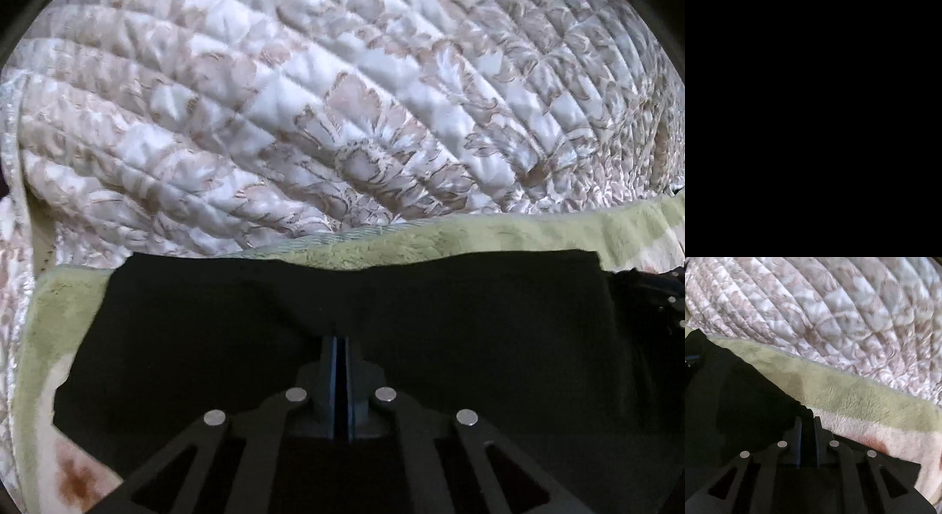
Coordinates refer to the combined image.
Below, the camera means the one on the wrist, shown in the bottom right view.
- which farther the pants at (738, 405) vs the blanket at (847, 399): blanket
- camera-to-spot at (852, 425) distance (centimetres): 12.9
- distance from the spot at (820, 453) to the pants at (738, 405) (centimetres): 10.6
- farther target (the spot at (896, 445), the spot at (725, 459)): spot at (896, 445)
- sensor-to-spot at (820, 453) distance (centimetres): 6.9
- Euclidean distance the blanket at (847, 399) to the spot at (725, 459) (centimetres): 16.1
